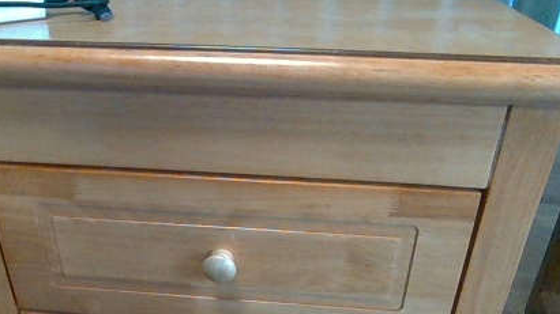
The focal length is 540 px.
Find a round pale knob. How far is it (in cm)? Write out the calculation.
Location: (218, 267)
Opposite edges: (214, 250), (224, 283)
Size in pixels = √((224 - 214)² + (283 - 250)²) = 34 px
Physical size ≈ 2.7 cm
Distance from the camera = focal length × physical size / size in pixels = 540 × 2.7 / 34 = 42.9 cm
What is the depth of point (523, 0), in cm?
145.4
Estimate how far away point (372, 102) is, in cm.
34.3
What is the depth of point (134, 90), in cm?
35.5
